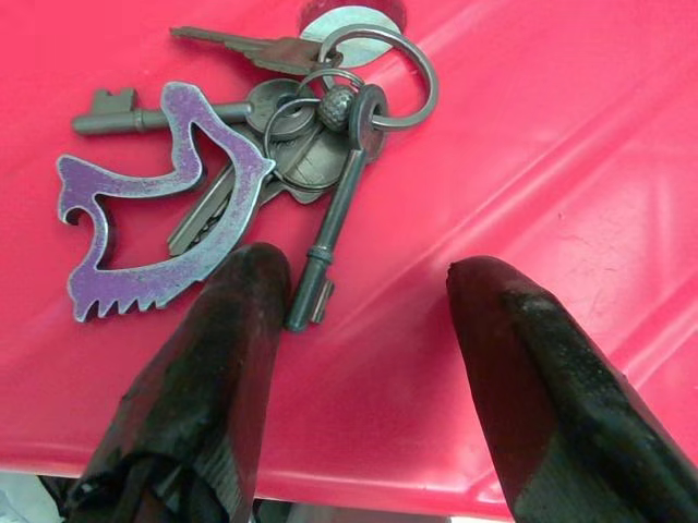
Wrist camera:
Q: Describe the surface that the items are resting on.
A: They are resting on a shiny, smooth, pinkish-red surface that looks like a plastic covering.
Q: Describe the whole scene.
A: A bunch of metal keys on rings, along with a purple bird-shaped piece, lies on a glossy pinkish-red surface. Two dark gripper fingers reach in from the bottom of the picture, with the left one close to the keys and the right one over an empty part of the surface.
Q: Can you measure the surface at (505, 132) to the surface at (444, 178) (cm)?
A: 2.2
Q: distance from the surface at (98, 130) to the keys at (276, 145) (cm)?
A: 4.8
Q: If I'm looking through this camera, how far away is the keys at (276, 145) (cm)?
A: 11.4
Q: Tell me the distance from the viewpoint to the surface at (346, 405). In cm, please.
A: 10.3
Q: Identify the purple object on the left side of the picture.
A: It is a flat, purple, bird-shaped metal piece with a notched edge, lying with the keys.
